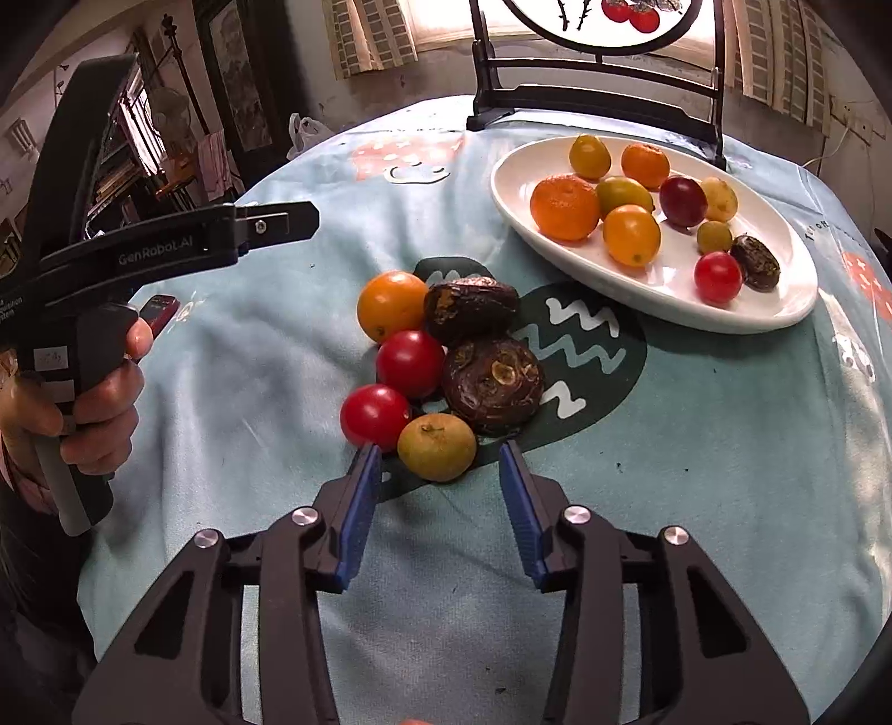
Question: I'm about to grab the yellow-brown round fruit @ (438, 446). How wide is it?
Answer: 0.027 m

